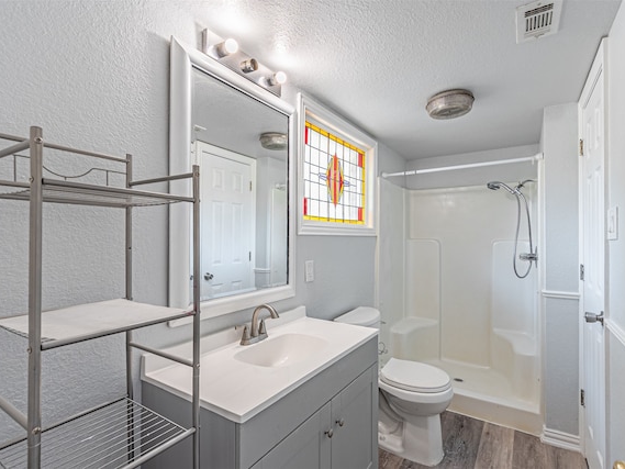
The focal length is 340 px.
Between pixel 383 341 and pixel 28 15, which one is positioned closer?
pixel 28 15

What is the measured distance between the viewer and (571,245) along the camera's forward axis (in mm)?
2014

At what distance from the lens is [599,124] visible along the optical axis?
1.53 metres

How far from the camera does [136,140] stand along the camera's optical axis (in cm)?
117

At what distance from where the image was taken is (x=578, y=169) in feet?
6.50

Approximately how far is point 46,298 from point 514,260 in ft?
10.7

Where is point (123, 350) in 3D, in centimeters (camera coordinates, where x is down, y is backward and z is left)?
(38, -113, 62)

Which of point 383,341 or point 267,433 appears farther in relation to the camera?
point 383,341

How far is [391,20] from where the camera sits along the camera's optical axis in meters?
1.31

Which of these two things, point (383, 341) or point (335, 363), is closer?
point (335, 363)

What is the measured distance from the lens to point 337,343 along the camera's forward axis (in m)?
1.45

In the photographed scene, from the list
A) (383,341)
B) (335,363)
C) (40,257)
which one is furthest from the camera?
(383,341)

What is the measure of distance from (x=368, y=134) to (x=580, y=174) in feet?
4.68

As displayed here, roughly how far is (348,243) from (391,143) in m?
1.14

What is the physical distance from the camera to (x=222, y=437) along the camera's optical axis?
94 centimetres

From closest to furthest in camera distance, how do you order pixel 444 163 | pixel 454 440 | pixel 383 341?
pixel 454 440 → pixel 383 341 → pixel 444 163

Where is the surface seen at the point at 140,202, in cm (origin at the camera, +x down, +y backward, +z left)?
(-10, -107, 54)

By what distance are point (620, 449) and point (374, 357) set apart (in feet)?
3.14

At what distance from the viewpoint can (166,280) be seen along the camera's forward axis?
1.25 meters

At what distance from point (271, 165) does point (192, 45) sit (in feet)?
2.00

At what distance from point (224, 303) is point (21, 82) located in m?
0.96

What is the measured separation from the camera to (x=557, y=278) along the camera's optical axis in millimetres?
2053

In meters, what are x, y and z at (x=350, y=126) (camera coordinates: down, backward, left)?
(-0.75, -2.33, -0.27)
